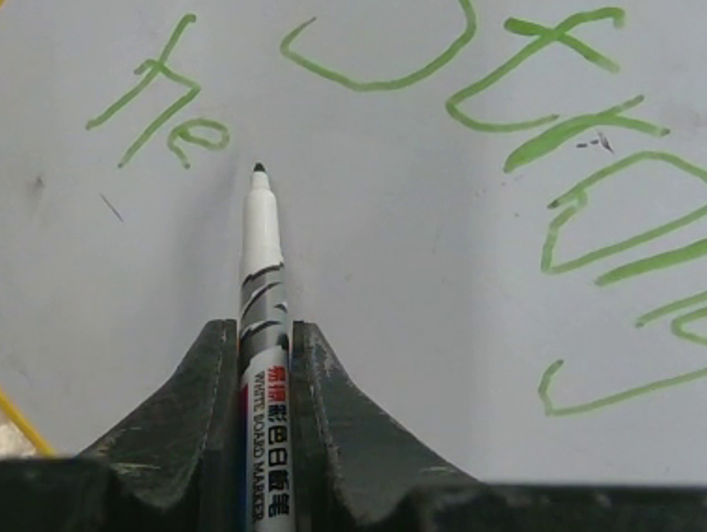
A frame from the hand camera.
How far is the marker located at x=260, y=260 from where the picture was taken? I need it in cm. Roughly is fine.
Roughly 15 cm.

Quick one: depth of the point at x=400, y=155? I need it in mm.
The depth is 182 mm.

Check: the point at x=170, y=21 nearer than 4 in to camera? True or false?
false

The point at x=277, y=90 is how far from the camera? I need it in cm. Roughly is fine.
That's 19 cm.

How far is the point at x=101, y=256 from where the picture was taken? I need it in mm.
About 224 mm.

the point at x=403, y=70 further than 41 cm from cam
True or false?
false

